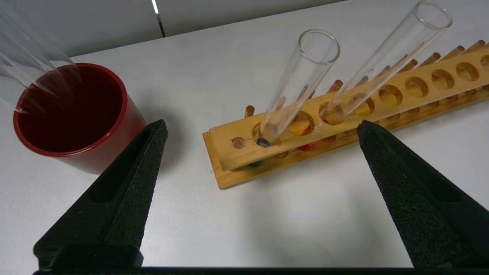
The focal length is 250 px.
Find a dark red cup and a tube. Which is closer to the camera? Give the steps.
Dark red cup: pixel (89, 121), depth ≈ 24.6 cm
Tube: pixel (426, 21), depth ≈ 11.1 cm
Comparison: 11.1 < 24.6
Answer: tube
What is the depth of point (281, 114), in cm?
15.4
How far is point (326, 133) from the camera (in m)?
0.197
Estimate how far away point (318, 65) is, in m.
0.109
